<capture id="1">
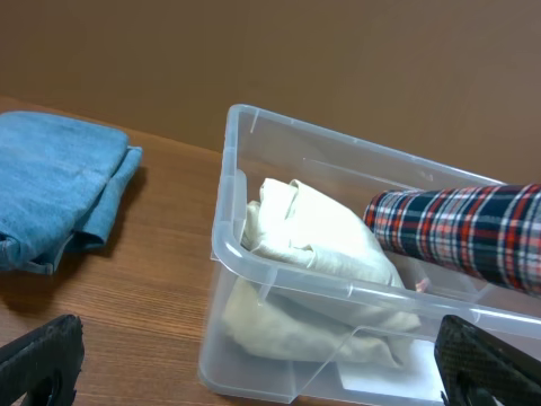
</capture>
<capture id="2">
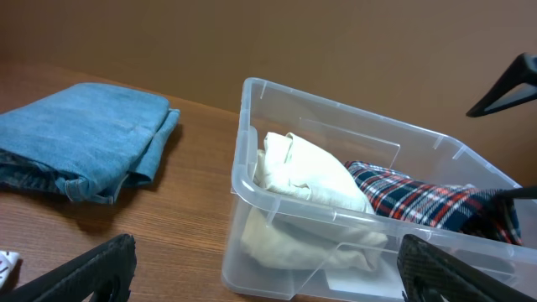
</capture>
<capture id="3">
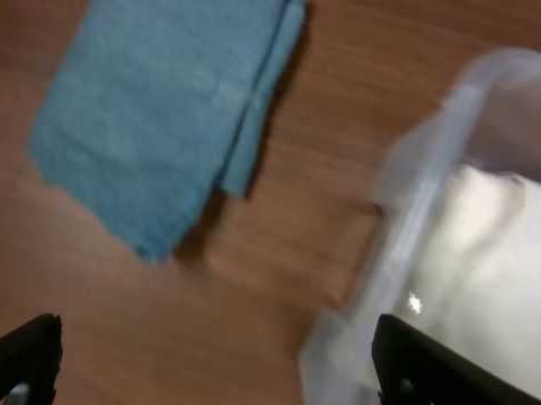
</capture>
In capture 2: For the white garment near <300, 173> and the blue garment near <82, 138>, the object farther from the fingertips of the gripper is the blue garment.
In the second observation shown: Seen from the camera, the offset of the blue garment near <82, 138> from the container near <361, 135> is 365 millimetres left, 12 millimetres down and 145 millimetres back.
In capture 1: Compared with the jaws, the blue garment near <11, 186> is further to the left in the image.
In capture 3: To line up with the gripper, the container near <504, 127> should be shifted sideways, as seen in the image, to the left.
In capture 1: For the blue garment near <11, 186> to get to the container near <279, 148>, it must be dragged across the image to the right.
